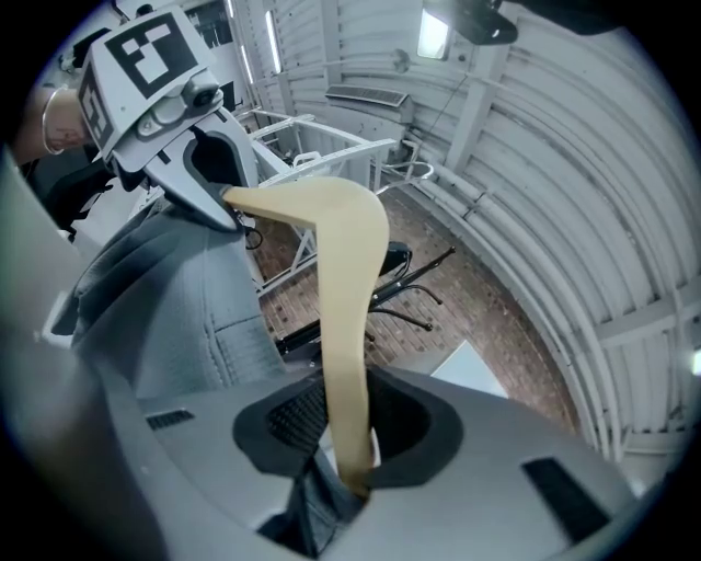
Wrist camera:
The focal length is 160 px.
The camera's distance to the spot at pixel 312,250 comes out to 106.9 centimeters.
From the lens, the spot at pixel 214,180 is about 12.8 centimeters away.
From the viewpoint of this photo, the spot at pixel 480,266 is 116.5 centimeters away.
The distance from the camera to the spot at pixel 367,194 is 9.9 centimeters.
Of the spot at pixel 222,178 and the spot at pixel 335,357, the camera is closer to the spot at pixel 335,357.
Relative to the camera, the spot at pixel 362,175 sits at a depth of 87.1 centimeters.
